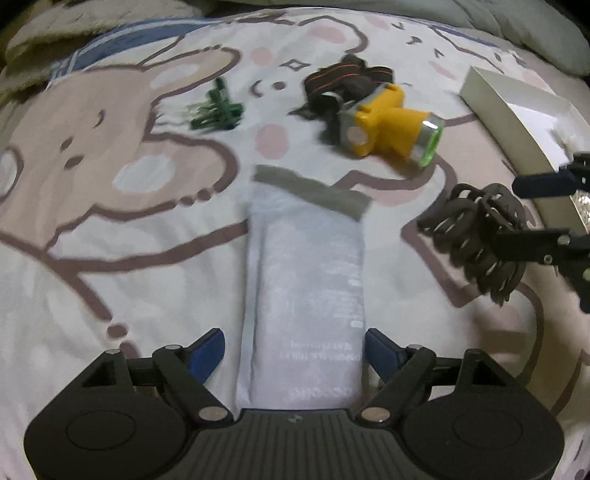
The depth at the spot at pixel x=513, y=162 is 216 mm.
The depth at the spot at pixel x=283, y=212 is 160 mm.
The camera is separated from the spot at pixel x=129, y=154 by 214 mm.
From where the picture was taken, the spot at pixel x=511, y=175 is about 213 mm away.
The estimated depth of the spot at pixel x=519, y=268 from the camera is 142 mm.
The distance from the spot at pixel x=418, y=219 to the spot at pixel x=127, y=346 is 220 mm.
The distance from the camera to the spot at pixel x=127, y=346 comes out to 147 mm.
